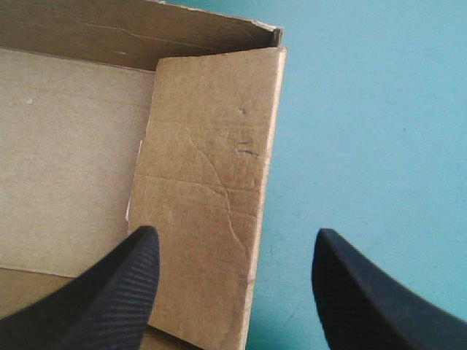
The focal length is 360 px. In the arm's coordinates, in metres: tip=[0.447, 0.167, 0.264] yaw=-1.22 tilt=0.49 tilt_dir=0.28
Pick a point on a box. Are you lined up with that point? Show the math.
Box: pixel (139, 103)
Where the gripper would land: (225, 223)
Error right in the picture ~ -0.073 m
Error up in the picture ~ 0.095 m
Picture right, in the arm's axes = (cos(yaw), sin(yaw)) = (cos(-1.22), sin(-1.22)) = (0.344, -0.939)
Picture up, in the arm's axes = (-sin(yaw), cos(yaw)) = (0.939, 0.344)
Move = error right * picture right + error up * picture up = -0.073 * (0.344, -0.939) + 0.095 * (0.939, 0.344) = (0.064, 0.101) m
New position = tip + move = (0.447, 0.167) + (0.064, 0.101) = (0.511, 0.268) m
Distance to move = sqrt(0.064**2 + 0.101**2) = 0.120 m
Lined up (within 0.02 m)? 0.120 >= 0.02, so no
